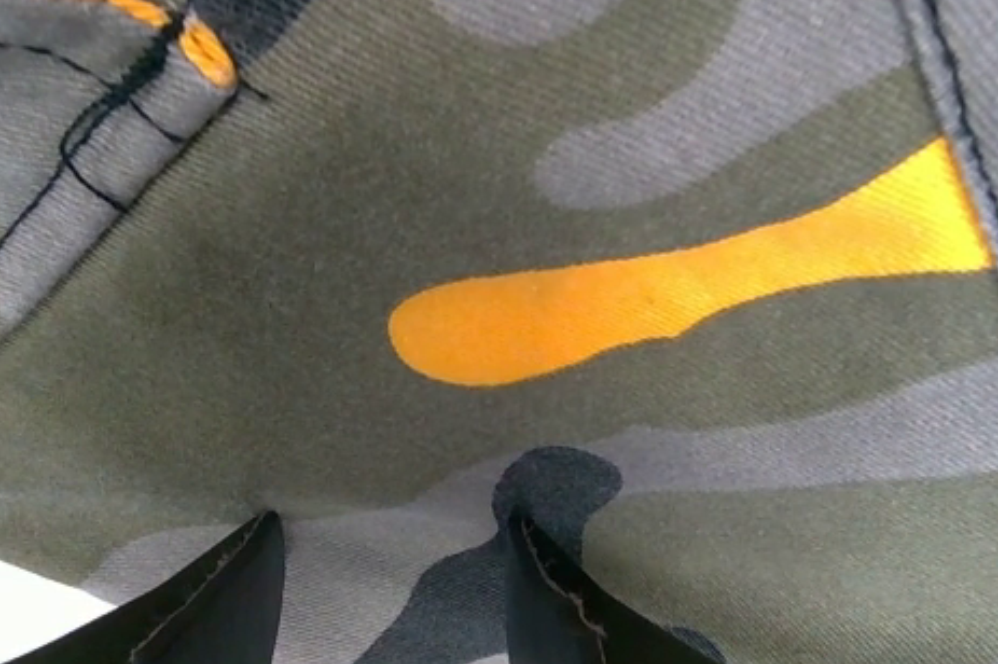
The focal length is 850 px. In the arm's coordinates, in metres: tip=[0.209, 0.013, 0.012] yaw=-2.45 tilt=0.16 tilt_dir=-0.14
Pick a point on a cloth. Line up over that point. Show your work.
Cloth: at (682, 238)
Spot straight below the gripper: (391, 540)
Error right in the image ≈ 0.034 m
Error up in the image ≈ 0.071 m
Image right, in the arm's axes = (cos(yaw), sin(yaw)) = (cos(-2.45), sin(-2.45)) = (-0.770, -0.638)
Image up, in the arm's axes = (-sin(yaw), cos(yaw)) = (0.638, -0.770)
Move = error right * image right + error up * image up = 0.034 * (-0.770, -0.638) + 0.071 * (0.638, -0.770) = (0.019, -0.076) m
Target = tip + move = (0.209, 0.013) + (0.019, -0.076) = (0.228, -0.063) m
Length of the move = sqrt(0.019^2 + (-0.076)^2) = 0.078 m
Lined up already (within 0.02 m)? 0.078 >= 0.02, so no
